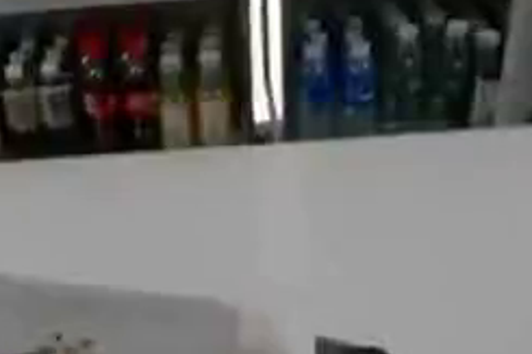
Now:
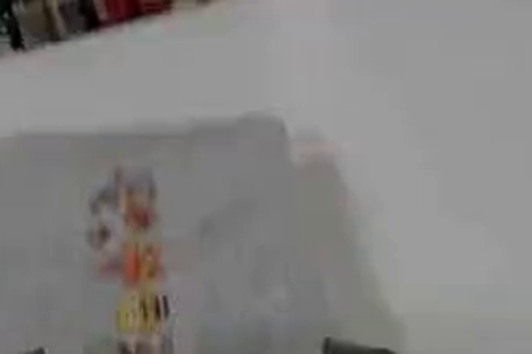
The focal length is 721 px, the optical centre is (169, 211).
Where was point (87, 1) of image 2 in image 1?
[79, 97]
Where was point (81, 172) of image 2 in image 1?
[22, 322]
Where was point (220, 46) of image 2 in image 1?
[190, 205]
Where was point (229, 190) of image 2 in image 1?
out of view
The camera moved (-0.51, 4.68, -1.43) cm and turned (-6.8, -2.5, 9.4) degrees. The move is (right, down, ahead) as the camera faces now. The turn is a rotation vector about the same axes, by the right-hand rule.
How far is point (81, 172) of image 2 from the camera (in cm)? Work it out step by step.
Match in image 1: (22, 322)
Lens distortion: small
With the camera's turn undone = (22, 322) rotated by (6.8, 2.5, -9.4) degrees = (69, 255)
Shift in y = 255 - 172 = 83 px
Pixels from centre = 255 - 211 = 44 px
Depth = (focal length * move down - pixels from centre * move ahead) / shift = (721 * 4.68 - 44 * (-1.43)) / 83 = (3374.28 - (-62.92)) / 83 = 3437.2 / 83 = 41.4 cm
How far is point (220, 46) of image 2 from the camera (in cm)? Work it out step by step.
Match in image 1: (190, 205)
Lens distortion: small
With the camera's turn undone = (190, 205) rotated by (6.8, 2.5, -9.4) degrees = (213, 113)
Shift in y = 113 - 46 = 67 px
Pixels from centre = 113 - 211 = -98 px
Depth = (focal length * move down - pixels from centre * move ahead) / shift = (721 * 4.68 - (-98) * (-1.43)) / 67 = (3374.28 - 140.14) / 67 = 3234.14 / 67 = 48.3 cm
